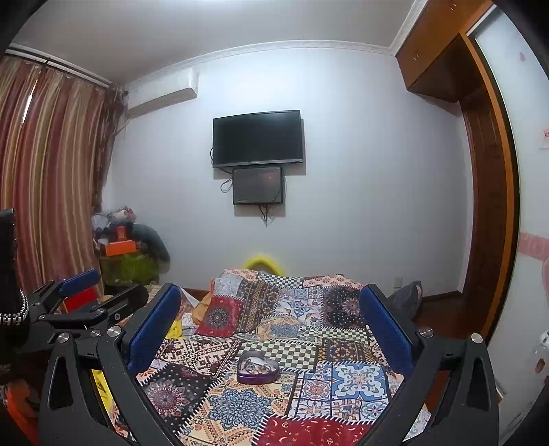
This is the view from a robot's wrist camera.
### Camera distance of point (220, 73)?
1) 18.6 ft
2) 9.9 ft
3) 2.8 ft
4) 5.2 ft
4)

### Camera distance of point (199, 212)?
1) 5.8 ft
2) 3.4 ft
1)

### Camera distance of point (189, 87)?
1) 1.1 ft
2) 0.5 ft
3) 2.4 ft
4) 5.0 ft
4)

